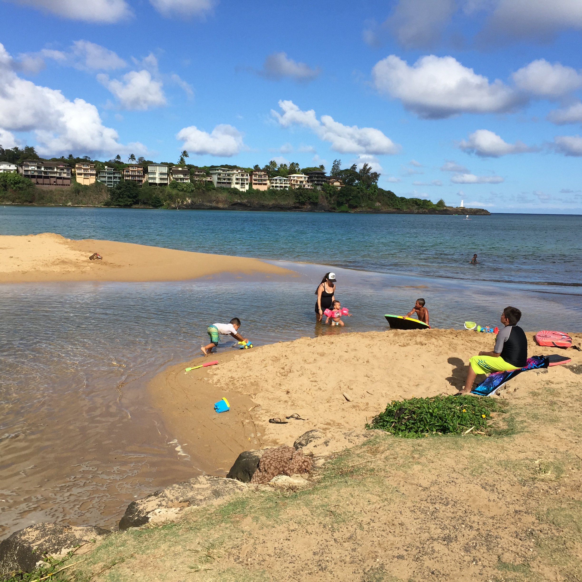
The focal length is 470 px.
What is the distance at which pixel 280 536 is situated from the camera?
12.6ft

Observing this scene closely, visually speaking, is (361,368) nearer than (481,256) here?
Yes

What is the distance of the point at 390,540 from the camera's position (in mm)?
3791

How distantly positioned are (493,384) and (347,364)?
2.63 m

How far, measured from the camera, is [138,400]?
7973 mm

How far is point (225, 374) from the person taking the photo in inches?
356

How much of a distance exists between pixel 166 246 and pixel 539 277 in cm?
2667

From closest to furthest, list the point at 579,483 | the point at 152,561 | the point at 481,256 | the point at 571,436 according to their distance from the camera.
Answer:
1. the point at 152,561
2. the point at 579,483
3. the point at 571,436
4. the point at 481,256

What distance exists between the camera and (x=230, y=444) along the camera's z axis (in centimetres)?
677

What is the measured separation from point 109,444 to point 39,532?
8.43 ft

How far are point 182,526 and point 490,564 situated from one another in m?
2.48

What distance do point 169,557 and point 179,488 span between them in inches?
44.5

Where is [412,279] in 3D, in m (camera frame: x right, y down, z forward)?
(6.35, -0.60, 24.67)

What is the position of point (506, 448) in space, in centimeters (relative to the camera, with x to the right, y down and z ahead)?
(239, 175, 523)

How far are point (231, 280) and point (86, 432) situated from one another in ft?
48.2

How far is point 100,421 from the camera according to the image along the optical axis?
716 centimetres

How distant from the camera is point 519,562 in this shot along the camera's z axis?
3.50 meters

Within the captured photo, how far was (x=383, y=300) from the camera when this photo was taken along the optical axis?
706 inches

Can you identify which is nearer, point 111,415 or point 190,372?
point 111,415

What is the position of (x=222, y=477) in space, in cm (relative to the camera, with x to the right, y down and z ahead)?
(-77, 210, 531)

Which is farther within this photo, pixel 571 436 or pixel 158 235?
pixel 158 235

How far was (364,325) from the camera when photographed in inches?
551

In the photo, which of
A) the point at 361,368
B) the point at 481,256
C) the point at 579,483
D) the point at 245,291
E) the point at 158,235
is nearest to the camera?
the point at 579,483
